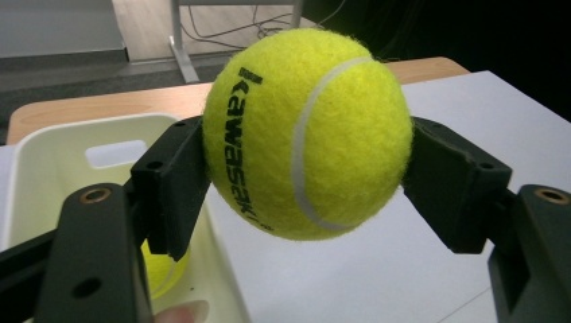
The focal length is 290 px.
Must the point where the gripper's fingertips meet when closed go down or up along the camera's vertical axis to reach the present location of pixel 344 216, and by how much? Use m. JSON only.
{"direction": "down", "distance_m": 0.018}

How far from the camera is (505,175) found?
0.071 meters

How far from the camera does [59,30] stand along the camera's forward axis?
140.3 centimetres

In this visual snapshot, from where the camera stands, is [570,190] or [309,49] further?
[570,190]

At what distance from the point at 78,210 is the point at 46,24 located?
181.8 centimetres

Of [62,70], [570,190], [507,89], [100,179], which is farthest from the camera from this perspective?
[62,70]

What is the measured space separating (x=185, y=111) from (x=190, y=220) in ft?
1.113

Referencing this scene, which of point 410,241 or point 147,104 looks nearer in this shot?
point 410,241

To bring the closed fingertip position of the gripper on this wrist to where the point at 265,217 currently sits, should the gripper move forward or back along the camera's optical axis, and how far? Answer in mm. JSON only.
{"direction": "back", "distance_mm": 33}

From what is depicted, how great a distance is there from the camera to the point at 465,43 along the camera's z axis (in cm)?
125.0

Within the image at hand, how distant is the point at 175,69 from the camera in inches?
64.94

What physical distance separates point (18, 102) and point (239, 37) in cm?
130.9

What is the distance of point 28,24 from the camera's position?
134.2cm

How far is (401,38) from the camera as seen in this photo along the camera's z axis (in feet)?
4.904

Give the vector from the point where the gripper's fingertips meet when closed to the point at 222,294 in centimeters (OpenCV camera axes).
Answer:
(-3.9, 7.7, 5.1)

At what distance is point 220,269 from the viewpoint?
0.156 metres

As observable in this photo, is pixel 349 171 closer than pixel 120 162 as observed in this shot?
Yes

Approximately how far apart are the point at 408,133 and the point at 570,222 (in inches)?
1.47

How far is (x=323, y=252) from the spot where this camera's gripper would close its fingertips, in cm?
17.9

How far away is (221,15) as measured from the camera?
2250 mm

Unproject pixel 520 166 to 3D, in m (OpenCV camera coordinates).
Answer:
(0.326, 0.006, 0.402)

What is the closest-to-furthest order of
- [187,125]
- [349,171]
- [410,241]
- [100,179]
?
[349,171]
[187,125]
[100,179]
[410,241]

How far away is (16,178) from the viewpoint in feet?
0.525

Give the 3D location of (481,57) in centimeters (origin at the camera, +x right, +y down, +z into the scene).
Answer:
(80.9, -43.2, 119.6)

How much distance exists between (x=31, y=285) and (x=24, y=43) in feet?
6.121

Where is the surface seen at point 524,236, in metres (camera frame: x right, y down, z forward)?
(0.051, 0.016, 0.061)

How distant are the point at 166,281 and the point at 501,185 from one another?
202 millimetres
